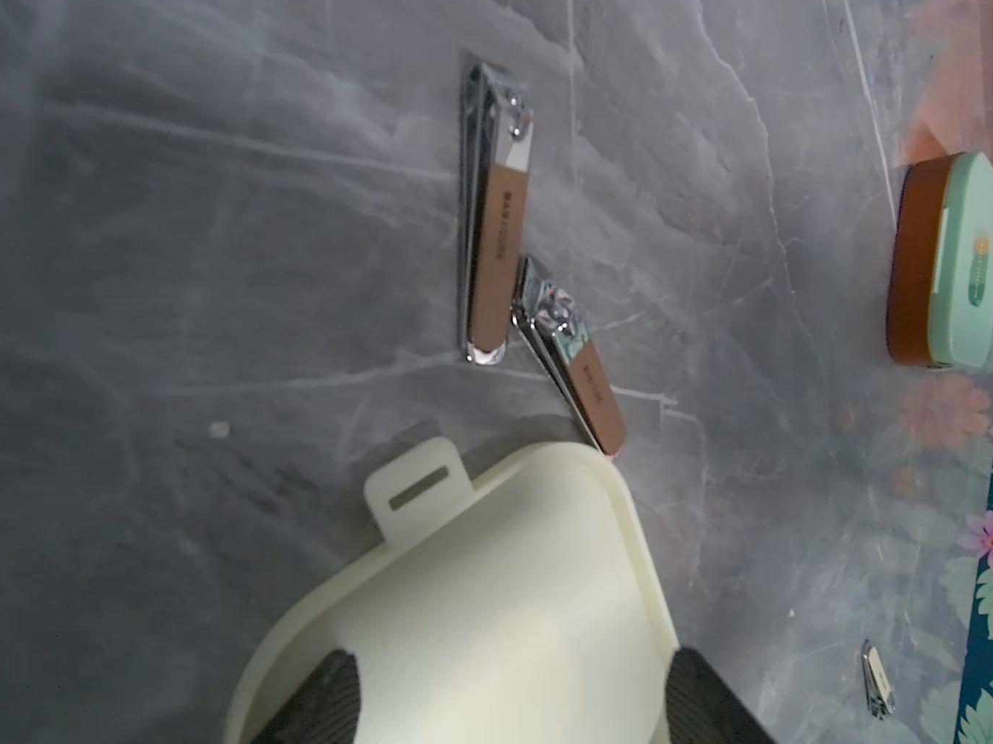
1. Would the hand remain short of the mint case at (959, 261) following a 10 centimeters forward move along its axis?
yep
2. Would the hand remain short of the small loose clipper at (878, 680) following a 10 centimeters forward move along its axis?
yep
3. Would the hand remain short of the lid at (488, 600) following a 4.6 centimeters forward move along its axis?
nope
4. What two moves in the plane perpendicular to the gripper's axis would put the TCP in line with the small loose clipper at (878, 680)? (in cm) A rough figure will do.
23 right and 21 down
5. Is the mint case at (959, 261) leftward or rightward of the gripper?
right
